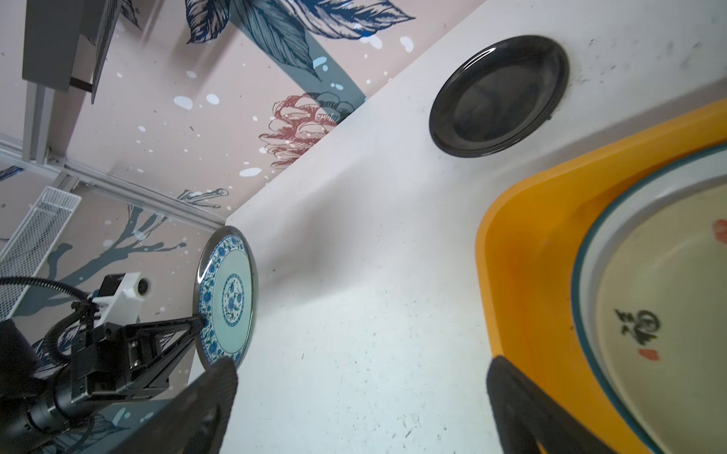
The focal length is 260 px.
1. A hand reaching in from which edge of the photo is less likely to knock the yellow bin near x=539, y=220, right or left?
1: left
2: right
1: left
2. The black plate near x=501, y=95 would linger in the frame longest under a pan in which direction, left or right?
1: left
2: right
2: right
